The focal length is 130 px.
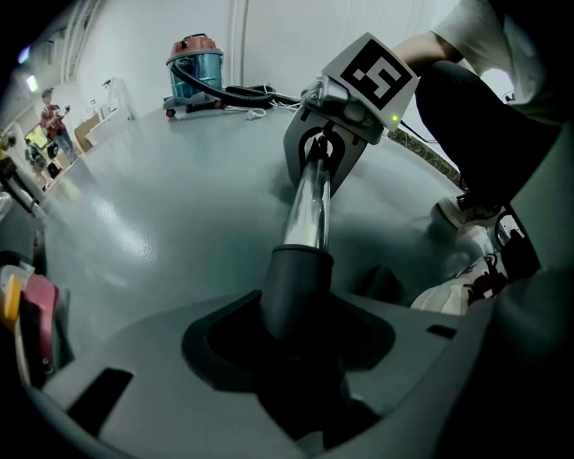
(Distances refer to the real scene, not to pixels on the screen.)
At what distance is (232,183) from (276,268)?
0.18 meters

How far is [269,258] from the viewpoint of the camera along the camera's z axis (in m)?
0.15

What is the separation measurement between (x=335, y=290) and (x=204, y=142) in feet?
1.46

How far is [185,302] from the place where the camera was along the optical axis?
11.1cm

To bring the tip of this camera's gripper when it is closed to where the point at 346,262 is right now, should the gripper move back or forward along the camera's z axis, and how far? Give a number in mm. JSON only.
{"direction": "forward", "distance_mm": 51}

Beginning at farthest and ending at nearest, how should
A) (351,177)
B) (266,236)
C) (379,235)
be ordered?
(351,177) → (379,235) → (266,236)

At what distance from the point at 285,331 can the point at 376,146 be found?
673mm

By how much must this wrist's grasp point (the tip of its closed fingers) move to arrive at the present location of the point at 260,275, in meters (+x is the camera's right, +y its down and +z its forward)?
(-0.037, 0.000, 0.030)

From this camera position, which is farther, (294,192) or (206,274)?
(294,192)

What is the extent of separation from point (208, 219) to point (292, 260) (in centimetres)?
14.4

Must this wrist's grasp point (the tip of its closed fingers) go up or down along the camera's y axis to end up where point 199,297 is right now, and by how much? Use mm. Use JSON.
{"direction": "down", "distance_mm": 20}

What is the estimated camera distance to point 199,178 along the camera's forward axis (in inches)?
8.43

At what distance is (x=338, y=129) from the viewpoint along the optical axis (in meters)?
0.14

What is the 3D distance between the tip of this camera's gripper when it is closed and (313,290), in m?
0.04

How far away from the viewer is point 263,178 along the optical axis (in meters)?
0.23

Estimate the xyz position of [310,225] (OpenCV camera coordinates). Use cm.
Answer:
(1.8, -0.1, 10.1)

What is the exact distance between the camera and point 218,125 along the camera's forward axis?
1.266ft

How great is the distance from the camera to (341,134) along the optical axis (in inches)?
5.44

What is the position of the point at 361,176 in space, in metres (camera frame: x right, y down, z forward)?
(0.177, -0.119, 0.286)

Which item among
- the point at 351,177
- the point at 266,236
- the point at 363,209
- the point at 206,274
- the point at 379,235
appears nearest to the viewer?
the point at 206,274

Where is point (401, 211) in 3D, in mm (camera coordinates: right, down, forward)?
(246, -33, 240)

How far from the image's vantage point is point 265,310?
0.07 m

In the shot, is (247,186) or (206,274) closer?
(206,274)

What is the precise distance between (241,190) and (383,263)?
0.792ft

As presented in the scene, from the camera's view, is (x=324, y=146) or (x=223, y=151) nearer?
(x=324, y=146)

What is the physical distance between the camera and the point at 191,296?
0.12 metres

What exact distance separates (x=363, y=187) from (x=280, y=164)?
0.18 metres
